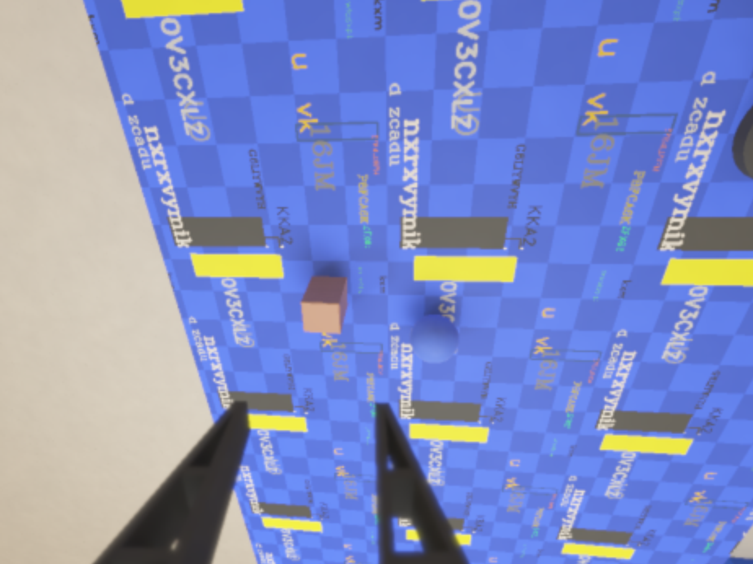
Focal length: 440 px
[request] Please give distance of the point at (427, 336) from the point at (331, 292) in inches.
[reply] 4.6
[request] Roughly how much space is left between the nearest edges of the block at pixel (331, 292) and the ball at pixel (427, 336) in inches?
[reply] 3.1
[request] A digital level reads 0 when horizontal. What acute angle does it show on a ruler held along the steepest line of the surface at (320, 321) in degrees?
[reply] 0
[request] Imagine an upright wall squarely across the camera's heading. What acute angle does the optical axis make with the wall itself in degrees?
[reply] 29
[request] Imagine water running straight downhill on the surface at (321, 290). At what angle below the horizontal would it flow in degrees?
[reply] 90
